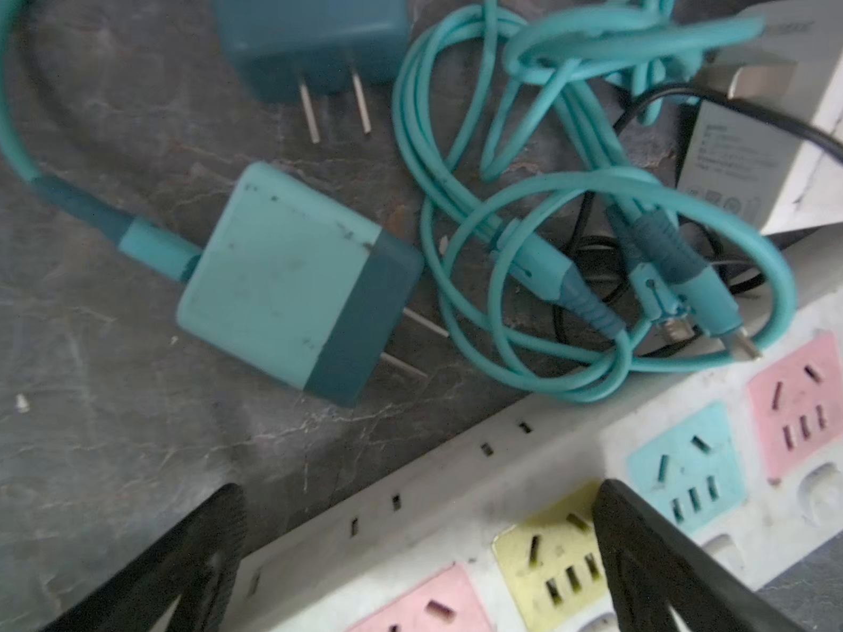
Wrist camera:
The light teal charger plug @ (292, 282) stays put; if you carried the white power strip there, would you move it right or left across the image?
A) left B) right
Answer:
A
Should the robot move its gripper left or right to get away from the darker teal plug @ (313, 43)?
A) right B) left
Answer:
A
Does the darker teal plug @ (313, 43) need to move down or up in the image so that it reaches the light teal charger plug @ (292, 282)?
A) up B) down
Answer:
B
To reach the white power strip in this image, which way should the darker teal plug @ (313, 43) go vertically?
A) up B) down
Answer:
B
